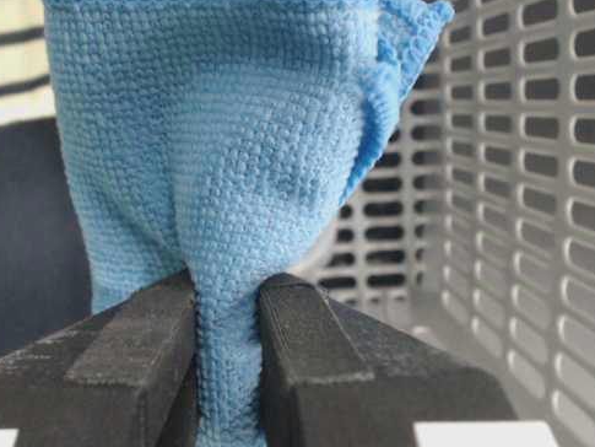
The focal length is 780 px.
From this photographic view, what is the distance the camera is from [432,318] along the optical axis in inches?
17.08

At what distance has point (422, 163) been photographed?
0.444 m

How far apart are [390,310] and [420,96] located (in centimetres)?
12.0

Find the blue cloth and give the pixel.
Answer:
[223, 141]

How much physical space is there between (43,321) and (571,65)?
0.808 ft

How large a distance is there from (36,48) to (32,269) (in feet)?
0.326

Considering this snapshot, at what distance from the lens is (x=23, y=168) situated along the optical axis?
1.090ft

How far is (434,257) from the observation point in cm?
43.8

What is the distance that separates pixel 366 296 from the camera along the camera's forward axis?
44.7 cm

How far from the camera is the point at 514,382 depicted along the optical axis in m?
0.353

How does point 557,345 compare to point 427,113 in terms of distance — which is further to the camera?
point 427,113

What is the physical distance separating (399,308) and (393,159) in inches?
3.35

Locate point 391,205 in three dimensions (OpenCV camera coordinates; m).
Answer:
(0.054, -0.010, 0.452)

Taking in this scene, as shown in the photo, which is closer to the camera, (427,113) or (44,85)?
(44,85)

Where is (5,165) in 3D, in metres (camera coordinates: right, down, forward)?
(-0.125, -0.025, 0.328)

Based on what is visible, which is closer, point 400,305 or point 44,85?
point 44,85

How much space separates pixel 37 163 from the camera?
13.16 inches

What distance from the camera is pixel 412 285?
450 millimetres
